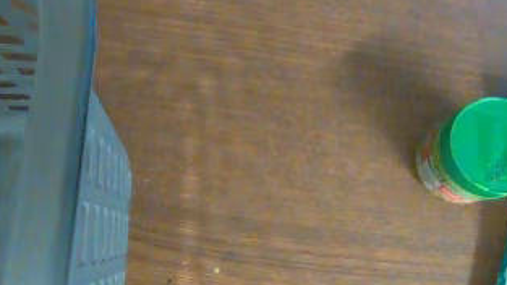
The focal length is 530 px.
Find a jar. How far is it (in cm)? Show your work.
Position in the image: (481, 151)
Endpoints: (460, 113), (502, 197)
Span in pixels = √((502 - 460)² + (197 - 113)²) = 94 px
Physical span ≈ 6.2 cm
Distance from the camera = focal length × physical span / span in pixels = 530 × 6.2 / 94 = 35.0 cm
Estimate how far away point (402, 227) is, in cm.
41.9
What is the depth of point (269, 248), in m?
0.414
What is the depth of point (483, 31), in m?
0.469
